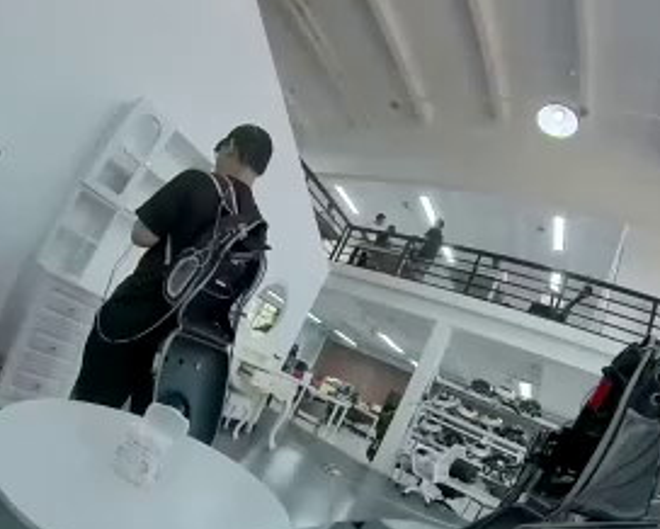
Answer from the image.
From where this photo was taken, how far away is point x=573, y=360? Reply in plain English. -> Somewhere near 14.0 feet.
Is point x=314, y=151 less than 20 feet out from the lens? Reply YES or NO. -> NO.
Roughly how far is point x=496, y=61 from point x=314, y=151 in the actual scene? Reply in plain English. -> My estimate is 14.1 feet.
